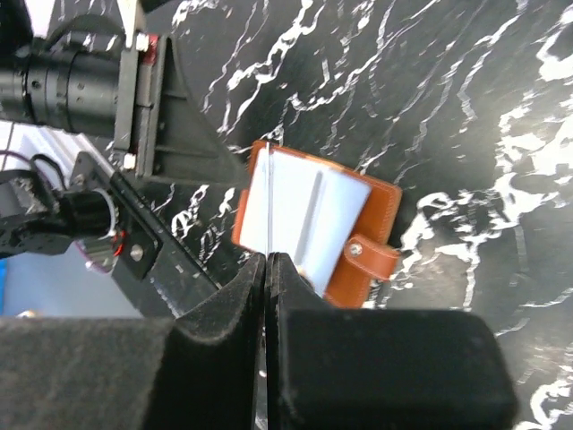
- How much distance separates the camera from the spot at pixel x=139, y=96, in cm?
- Seen from the camera, the spot at pixel x=139, y=96 lies at a depth of 24 cm.
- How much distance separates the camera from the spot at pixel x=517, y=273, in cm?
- Seen from the camera, the spot at pixel x=517, y=273 lies at a depth of 23 cm.
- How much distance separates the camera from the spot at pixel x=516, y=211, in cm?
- Seen from the camera, the spot at pixel x=516, y=211 lies at a depth of 23 cm.
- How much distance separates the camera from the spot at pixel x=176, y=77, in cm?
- Seen from the camera, the spot at pixel x=176, y=77 lies at a depth of 25 cm.
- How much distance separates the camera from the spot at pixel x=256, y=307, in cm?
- Seen from the camera, the spot at pixel x=256, y=307 lies at a depth of 10 cm.
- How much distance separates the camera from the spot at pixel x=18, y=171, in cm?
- Seen from the camera, the spot at pixel x=18, y=171 lies at a depth of 36 cm.
